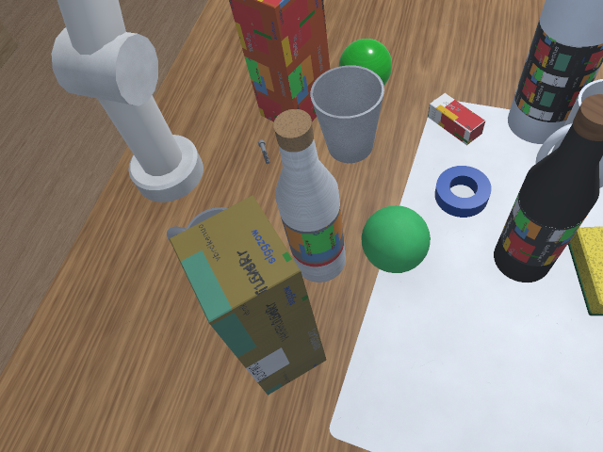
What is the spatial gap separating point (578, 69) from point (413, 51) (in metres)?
0.271

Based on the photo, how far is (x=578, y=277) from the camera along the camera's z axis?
52.6 centimetres

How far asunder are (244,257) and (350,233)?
0.872 feet

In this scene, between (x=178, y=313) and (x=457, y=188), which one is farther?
(x=457, y=188)

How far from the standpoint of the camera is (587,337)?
1.631ft

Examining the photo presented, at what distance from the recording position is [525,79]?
577mm

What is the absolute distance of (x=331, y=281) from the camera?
56.5cm

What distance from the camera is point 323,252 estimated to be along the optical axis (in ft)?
1.667

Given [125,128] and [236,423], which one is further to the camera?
[125,128]

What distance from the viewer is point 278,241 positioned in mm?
351

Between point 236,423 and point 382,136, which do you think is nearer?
point 236,423

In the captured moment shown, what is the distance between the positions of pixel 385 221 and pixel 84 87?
335 millimetres

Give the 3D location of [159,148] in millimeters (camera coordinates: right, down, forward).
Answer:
(-171, -94, 597)

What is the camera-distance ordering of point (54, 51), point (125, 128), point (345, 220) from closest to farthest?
point (54, 51)
point (125, 128)
point (345, 220)

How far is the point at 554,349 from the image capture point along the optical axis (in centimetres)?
49.5

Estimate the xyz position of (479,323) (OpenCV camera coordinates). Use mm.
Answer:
(186, 102, 518)

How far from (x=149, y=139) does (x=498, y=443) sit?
1.593 ft

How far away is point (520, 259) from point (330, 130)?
256 millimetres

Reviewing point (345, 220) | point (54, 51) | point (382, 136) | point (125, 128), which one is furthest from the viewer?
point (382, 136)

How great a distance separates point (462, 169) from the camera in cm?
59.7

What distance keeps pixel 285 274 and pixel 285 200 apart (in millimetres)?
122

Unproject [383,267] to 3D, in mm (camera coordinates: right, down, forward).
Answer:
(87, 44, 525)

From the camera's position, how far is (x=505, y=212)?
0.582m
